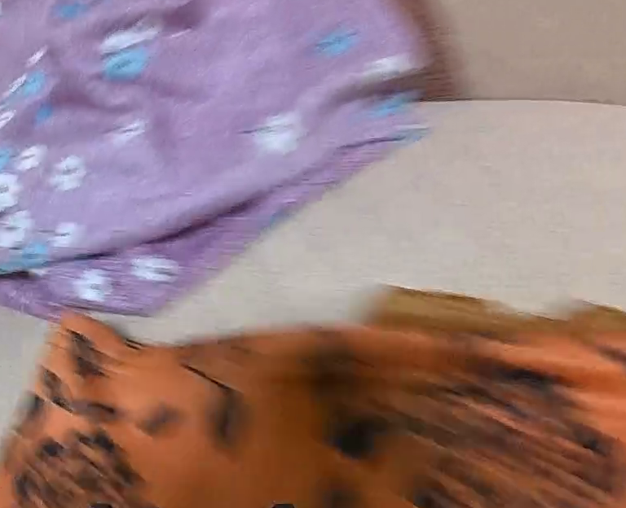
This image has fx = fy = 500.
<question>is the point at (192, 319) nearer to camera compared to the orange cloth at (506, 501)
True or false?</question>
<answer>false</answer>
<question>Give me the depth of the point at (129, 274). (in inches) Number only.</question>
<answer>11.7</answer>
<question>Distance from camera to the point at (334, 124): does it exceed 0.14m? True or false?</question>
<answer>true</answer>
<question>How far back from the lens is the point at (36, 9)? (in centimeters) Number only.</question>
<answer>40.8</answer>
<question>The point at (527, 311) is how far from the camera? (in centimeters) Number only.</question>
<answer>20.9</answer>
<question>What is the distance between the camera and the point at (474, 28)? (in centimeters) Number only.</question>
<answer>30.5</answer>
